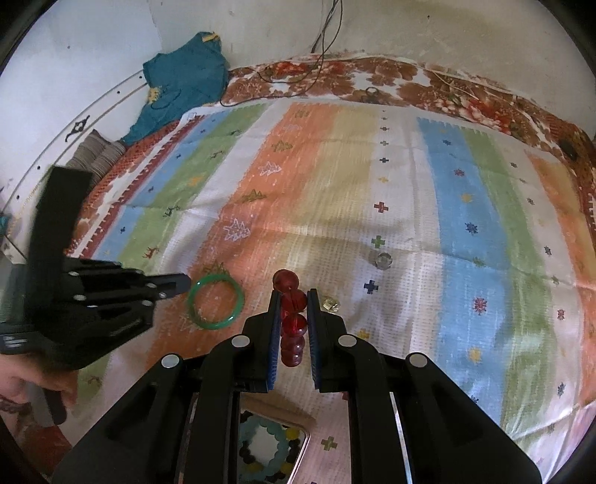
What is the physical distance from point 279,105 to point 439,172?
0.434m

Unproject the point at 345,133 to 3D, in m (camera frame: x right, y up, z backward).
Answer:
(0.095, 0.220, -0.414)

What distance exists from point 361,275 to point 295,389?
142 millimetres

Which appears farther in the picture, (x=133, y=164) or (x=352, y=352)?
(x=133, y=164)

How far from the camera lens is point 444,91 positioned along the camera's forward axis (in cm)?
47.3

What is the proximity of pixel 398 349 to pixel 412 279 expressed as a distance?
8.1cm

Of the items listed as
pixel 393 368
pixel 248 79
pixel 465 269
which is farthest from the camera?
pixel 248 79

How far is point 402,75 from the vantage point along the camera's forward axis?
0.527 m

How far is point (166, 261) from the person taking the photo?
0.302 meters

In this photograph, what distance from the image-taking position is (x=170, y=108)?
2.044ft

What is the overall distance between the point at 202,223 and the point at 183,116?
1.835ft

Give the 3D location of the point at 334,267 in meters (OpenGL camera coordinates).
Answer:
(0.043, -0.027, -0.261)

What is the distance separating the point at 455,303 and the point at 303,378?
18.5 centimetres

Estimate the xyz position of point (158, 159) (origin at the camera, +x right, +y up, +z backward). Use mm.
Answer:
(-375, 226, -504)

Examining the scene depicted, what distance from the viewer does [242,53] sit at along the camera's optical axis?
0.714 metres

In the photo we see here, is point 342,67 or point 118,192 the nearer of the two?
point 118,192

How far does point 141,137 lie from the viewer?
622mm

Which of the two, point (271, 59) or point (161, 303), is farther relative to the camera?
point (271, 59)

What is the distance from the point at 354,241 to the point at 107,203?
613 mm

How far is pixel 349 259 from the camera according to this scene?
263 mm

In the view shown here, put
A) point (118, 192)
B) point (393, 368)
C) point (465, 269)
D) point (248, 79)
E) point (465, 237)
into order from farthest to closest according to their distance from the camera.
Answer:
1. point (248, 79)
2. point (118, 192)
3. point (465, 237)
4. point (465, 269)
5. point (393, 368)

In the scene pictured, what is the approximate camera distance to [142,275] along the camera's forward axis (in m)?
0.161

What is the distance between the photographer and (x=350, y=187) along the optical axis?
0.326 m
